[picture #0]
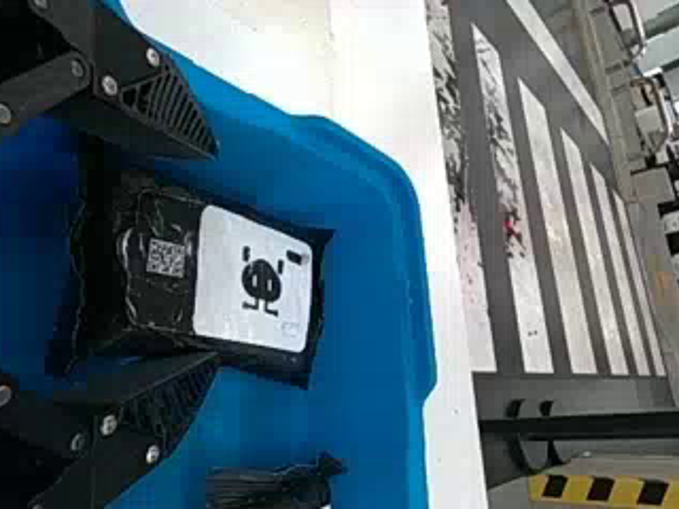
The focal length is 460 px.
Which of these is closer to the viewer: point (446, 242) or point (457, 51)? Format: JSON {"estimate": "point (446, 242)"}
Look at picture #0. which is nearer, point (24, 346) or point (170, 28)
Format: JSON {"estimate": "point (24, 346)"}
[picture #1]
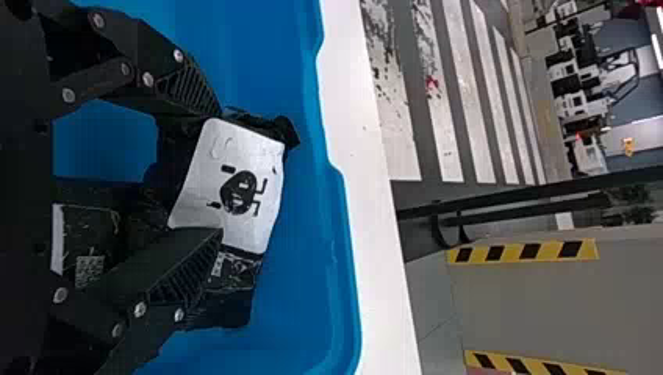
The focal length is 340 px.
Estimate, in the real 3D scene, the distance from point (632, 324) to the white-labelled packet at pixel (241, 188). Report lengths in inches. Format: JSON {"estimate_in": 83.0}
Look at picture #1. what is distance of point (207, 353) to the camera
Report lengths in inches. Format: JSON {"estimate_in": 7.7}
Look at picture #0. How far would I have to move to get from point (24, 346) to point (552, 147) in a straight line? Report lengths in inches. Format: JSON {"estimate_in": 160.0}
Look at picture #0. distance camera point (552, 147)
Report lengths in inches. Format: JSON {"estimate_in": 144.1}
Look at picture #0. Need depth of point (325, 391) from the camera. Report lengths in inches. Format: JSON {"estimate_in": 9.5}
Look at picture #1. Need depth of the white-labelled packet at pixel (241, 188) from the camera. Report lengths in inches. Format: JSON {"estimate_in": 6.7}
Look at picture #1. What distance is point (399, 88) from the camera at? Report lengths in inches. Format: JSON {"estimate_in": 83.8}
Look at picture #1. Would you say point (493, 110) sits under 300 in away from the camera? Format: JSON {"estimate": true}
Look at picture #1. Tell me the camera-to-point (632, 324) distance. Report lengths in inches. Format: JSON {"estimate_in": 62.0}
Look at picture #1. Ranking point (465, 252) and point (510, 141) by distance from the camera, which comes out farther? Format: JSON {"estimate": "point (510, 141)"}
